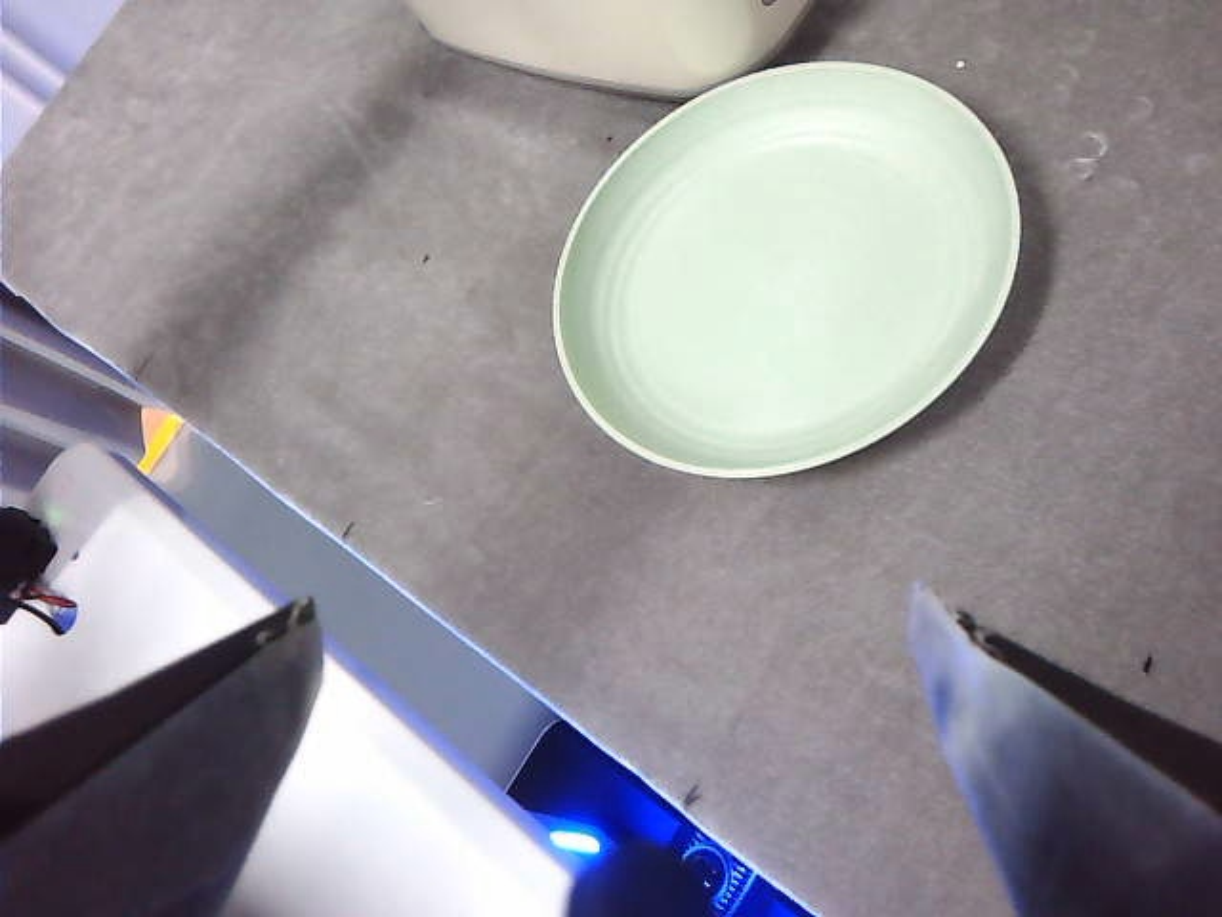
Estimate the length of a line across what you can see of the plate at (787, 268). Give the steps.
Real size: about 19.5 cm
Edges: (567, 379), (1006, 160)
Size in pixels = sqrt((1006 - 567)^2 + (379 - 160)^2) = 491 px
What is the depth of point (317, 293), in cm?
50.4
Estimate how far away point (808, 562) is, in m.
0.34
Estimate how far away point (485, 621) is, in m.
0.38
